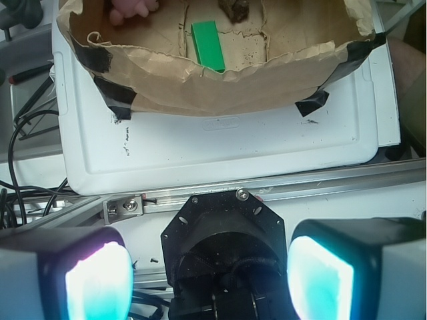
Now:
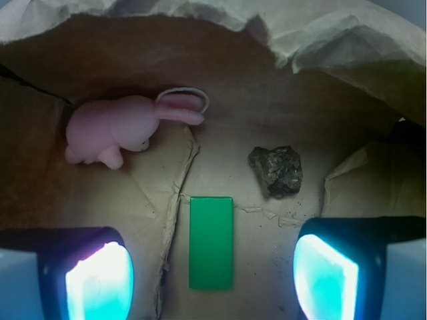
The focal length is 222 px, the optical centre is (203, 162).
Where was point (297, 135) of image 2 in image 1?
out of view
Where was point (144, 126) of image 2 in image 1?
out of view
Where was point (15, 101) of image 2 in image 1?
out of view
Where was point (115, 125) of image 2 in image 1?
out of view
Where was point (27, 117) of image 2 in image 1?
out of view
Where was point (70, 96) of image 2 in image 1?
out of view
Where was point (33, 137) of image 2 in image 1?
[94, 3]
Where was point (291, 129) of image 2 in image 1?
out of view
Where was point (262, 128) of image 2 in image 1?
out of view
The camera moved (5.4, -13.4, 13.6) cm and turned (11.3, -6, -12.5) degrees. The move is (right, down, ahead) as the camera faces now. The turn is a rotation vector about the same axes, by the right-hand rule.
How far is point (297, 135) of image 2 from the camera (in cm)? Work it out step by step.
In image 1: out of view, so can't triangulate
Depth ≈ 17.0 cm
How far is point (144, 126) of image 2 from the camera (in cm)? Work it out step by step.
In image 1: out of view, so can't triangulate
Depth ≈ 14.5 cm
